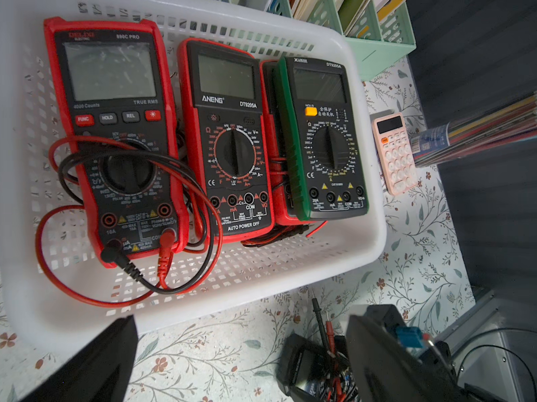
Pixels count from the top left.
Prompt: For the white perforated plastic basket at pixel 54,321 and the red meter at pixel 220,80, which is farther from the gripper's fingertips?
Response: The red meter

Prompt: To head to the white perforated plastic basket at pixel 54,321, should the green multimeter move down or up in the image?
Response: Down

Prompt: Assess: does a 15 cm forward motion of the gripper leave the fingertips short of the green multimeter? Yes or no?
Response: Yes

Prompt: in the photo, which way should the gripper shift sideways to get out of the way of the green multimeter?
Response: Left

